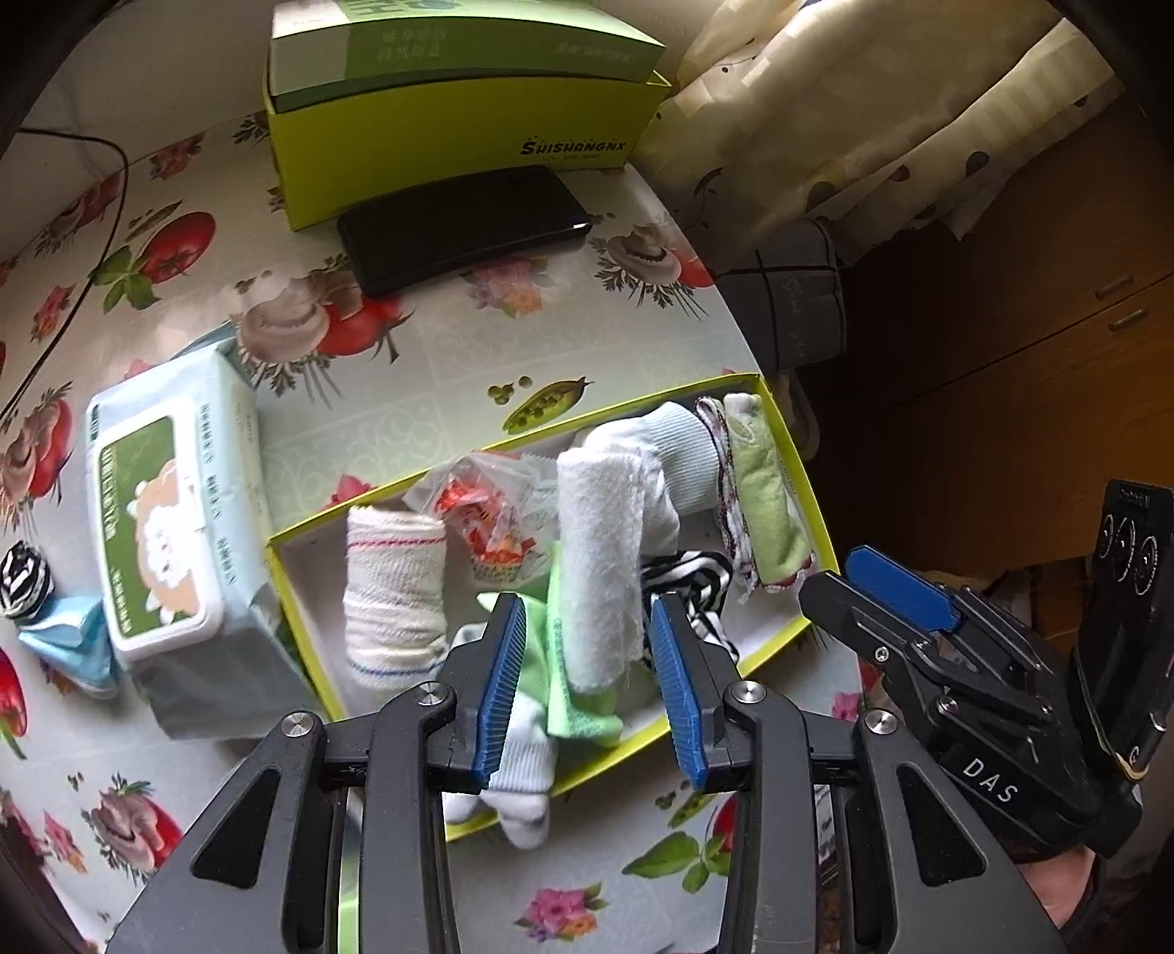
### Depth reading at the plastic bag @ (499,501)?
7.4 inches.

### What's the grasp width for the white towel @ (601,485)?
1.3 inches.

